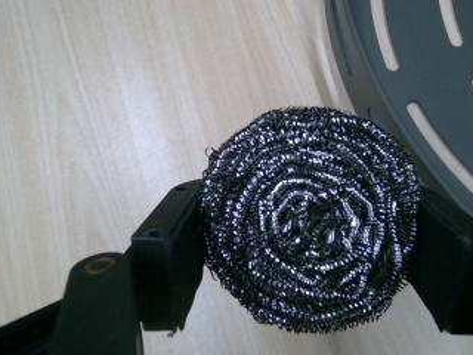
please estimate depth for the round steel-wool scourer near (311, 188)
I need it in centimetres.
About 6.6 cm from the camera.
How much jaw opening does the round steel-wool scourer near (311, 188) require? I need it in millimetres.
Just about 45 mm.
